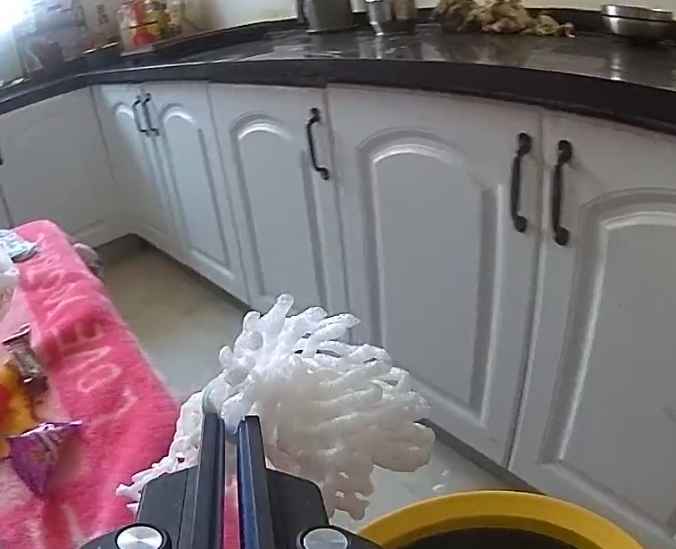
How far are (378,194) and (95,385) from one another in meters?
0.566

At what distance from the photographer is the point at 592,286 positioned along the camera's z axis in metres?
0.629

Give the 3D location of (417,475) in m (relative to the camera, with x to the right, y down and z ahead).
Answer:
(0.166, 0.386, 1.014)

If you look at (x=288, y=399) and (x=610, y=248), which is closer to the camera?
(x=288, y=399)

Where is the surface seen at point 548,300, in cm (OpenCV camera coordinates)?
(28.3, 3.1, 69.2)

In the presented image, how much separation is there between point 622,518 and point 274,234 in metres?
0.884

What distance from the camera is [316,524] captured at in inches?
3.51

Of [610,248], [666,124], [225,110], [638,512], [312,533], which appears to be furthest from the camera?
[225,110]

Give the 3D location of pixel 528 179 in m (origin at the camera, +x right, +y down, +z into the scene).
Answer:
(0.239, -0.116, 0.646)

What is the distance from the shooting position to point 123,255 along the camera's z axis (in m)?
1.973

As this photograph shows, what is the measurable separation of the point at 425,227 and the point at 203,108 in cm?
65.3

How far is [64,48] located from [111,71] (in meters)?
0.764

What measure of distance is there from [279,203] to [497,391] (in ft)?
1.894

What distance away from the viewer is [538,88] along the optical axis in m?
0.565

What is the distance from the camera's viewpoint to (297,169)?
40.16 inches

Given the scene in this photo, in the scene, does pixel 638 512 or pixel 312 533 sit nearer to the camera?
pixel 312 533

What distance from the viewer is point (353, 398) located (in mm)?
135

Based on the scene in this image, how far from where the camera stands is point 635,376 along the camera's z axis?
2.018 ft

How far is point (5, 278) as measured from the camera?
0.629 feet

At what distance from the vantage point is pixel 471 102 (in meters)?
0.663

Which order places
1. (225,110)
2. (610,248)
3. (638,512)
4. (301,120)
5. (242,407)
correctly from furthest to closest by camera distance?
(225,110) > (301,120) > (638,512) > (610,248) > (242,407)

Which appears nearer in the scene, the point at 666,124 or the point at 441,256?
the point at 666,124

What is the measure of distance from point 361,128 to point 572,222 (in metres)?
0.369
